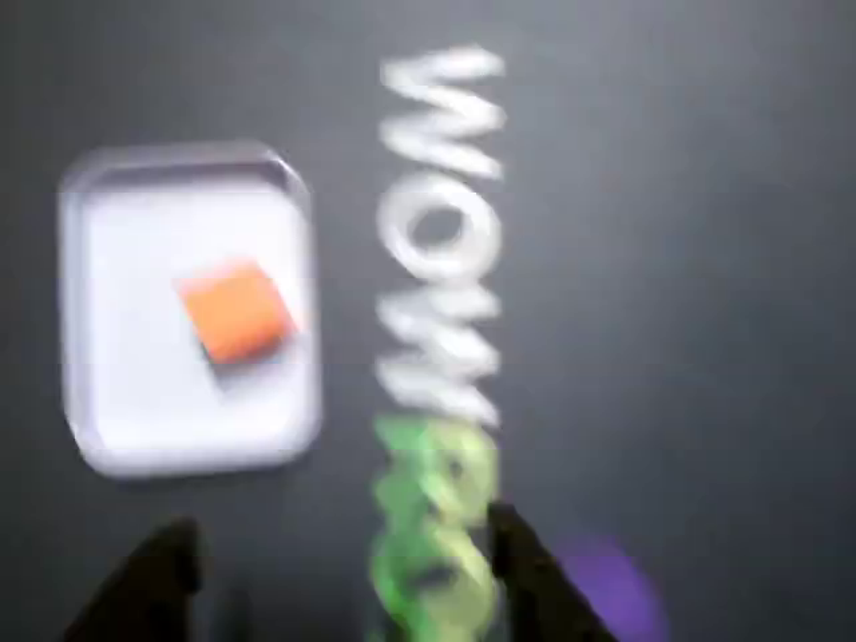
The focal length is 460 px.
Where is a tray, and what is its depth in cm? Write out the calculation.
Location: (129, 388)
Opposite edges: (178, 145), (197, 473)
Size in the image = sqrt((197 - 178)**2 + (473 - 145)**2) = 329 px
Actual size ~ 15.6 cm
Distance = focal length * actual size / size in the image = 460 * 15.6 / 329 = 21.8 cm
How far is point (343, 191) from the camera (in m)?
0.229
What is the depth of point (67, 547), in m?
0.210
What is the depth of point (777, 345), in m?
0.238
